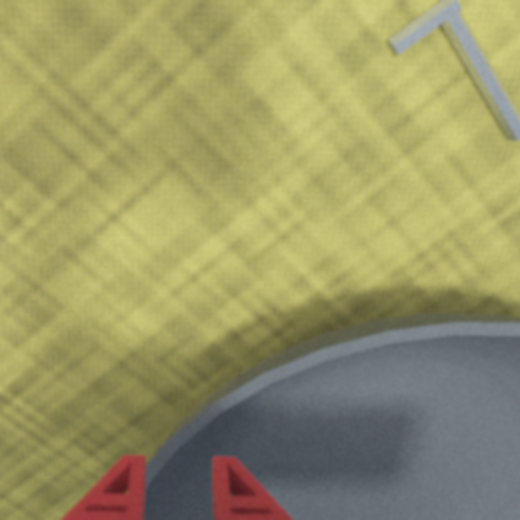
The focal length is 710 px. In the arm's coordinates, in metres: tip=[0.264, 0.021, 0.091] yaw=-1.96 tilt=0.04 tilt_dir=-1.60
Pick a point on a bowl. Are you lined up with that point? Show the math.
Bowl: at (418, 425)
Going straight down, the gripper lands at: (171, 276)
Offset right in the picture ~ 0.066 m
Offset up in the picture ~ -0.044 m
Picture right, in the arm's axes = (cos(yaw), sin(yaw)) = (cos(-1.96), sin(-1.96)) = (-0.379, -0.925)
Picture up, in the arm's axes = (-sin(yaw), cos(yaw)) = (0.925, -0.379)
Move = offset right * picture right + offset up * picture up = 0.066 * (-0.379, -0.925) + (-0.044) * (0.925, -0.379) = (-0.066, -0.044) m
Goal = tip + move = (0.264, 0.021) + (-0.066, -0.044) = (0.198, -0.023) m
Length of the move = sqrt((-0.066)**2 + (-0.044)**2) = 0.079 m
Lined up (within 0.02 m)? 0.079 >= 0.02, so no
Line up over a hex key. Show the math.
Hex key: at (470, 57)
Going straight down, the gripper lands at: (171, 276)
Offset right in the picture ~ 0.059 m
Offset up in the picture ~ 0.052 m
Picture right, in the arm's axes = (cos(yaw), sin(yaw)) = (cos(-1.96), sin(-1.96)) = (-0.379, -0.925)
Picture up, in the arm's axes = (-sin(yaw), cos(yaw)) = (0.925, -0.379)
Move = offset right * picture right + offset up * picture up = 0.059 * (-0.379, -0.925) + 0.052 * (0.925, -0.379) = (0.026, -0.074) m
Goal = tip + move = (0.264, 0.021) + (0.026, -0.074) = (0.290, -0.053) m
Length of the move = sqrt(0.026**2 + (-0.074)**2) = 0.078 m
Already lined up (within 0.02 m)? 0.078 >= 0.02, so no
